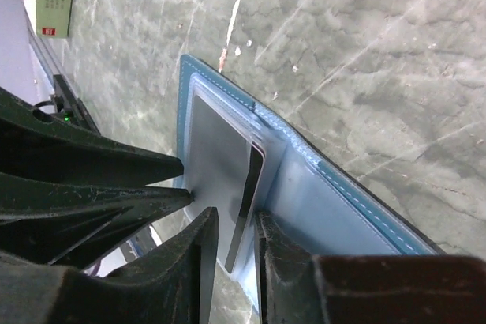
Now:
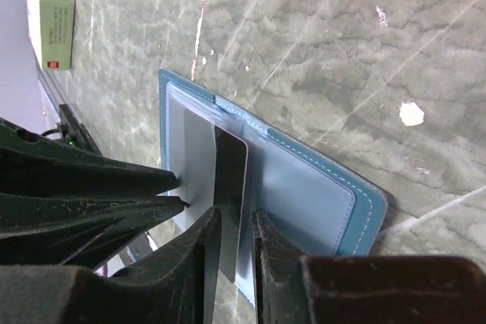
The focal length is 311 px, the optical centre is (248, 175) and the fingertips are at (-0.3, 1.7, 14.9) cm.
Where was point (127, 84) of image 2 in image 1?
[136, 63]
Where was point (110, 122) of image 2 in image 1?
[113, 102]
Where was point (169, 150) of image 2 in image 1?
[187, 149]
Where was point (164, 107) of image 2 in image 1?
[185, 101]
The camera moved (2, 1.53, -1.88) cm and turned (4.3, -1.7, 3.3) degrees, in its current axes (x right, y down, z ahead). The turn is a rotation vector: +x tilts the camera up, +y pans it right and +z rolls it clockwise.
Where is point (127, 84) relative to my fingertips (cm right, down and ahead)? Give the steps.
In image 1: (136, 63)
Lens distortion: small
Corrected for the turn = (136, 63) rotated by (-4.3, 1.7, -3.3) degrees = (143, 96)
Parallax in x = 143 − 127 = 16 px
Pixels from centre = 143 − 248 = -105 px
Depth = (focal length × move right − pixels from centre × move ahead) / parallax = (311 × 2 − (-105) × (-1.88)) / 16 = (622 − 197.4) / 16 = 424.6 / 16 = 26.5 cm
Right of the camera = (x − centre x) × depth / focal length = (127 − 248) × 26.5 / 311 = -10.3 cm
Down from the camera = (y − centre y) × depth / focal length = (84 − 175) × 26.5 / 311 = -7.8 cm
From the fingertips = (right, down, depth) − fingertips = (-10.3, -7.8, 26.5) − (-0.3, 1.7, 14.9) = (-10.0, -9.5, 11.6) cm
Is that point where the fingertips would close? no
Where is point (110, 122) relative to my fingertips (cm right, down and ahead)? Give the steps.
In image 1: (113, 102)
Lens distortion: small
Corrected for the turn = (113, 102) rotated by (-4.3, 1.7, -3.3) degrees = (122, 134)
Parallax in x = 122 − 110 = 12 px
Pixels from centre = 122 − 248 = -126 px
Depth = (focal length × move right − pixels from centre × move ahead) / parallax = (311 × 2 − (-126) × (-1.88)) / 12 = (622 − 236.88) / 12 = 385.12 / 12 = 32.1 cm
Right of the camera = (x − centre x) × depth / focal length = (110 − 248) × 32.1 / 311 = -14.2 cm
Down from the camera = (y − centre y) × depth / focal length = (122 − 175) × 32.1 / 311 = -5.5 cm
From the fingertips = (right, down, depth) − fingertips = (-14.2, -5.5, 32.1) − (-0.3, 1.7, 14.9) = (-13.9, -7.2, 17.2) cm
Is that point where the fingertips would close? no
